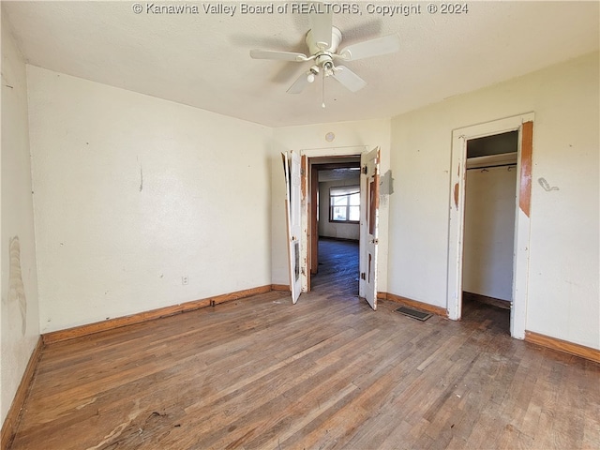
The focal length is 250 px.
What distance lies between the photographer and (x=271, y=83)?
8.50 feet

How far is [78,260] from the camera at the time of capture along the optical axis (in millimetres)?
2529

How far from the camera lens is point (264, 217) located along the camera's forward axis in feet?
13.1

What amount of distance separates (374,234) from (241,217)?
1913mm

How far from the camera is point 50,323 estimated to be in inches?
95.0

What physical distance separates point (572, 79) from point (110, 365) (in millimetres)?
4659

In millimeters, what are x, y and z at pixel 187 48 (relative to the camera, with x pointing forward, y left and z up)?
(2021, 910, 1424)

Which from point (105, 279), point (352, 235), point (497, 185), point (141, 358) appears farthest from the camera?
point (352, 235)

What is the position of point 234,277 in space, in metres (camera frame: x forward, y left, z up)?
(3.68, 0.96, -0.78)

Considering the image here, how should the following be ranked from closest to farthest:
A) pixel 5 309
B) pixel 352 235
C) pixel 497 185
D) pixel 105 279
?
pixel 5 309 → pixel 105 279 → pixel 497 185 → pixel 352 235

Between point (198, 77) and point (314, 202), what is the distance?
2895mm

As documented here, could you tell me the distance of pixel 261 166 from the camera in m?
3.90

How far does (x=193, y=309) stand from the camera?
3273mm

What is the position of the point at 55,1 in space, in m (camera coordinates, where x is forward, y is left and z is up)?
(1.58, 1.54, 1.41)

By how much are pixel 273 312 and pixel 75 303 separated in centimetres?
206

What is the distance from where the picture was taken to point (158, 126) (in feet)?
9.71

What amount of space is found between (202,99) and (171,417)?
10.1 feet

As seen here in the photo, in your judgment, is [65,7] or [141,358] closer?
[65,7]

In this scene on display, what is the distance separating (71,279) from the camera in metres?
2.50

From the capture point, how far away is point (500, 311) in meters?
3.19

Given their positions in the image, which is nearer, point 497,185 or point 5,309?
point 5,309

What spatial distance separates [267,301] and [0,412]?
2.52 m

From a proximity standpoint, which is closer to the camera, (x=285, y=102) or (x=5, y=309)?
(x=5, y=309)
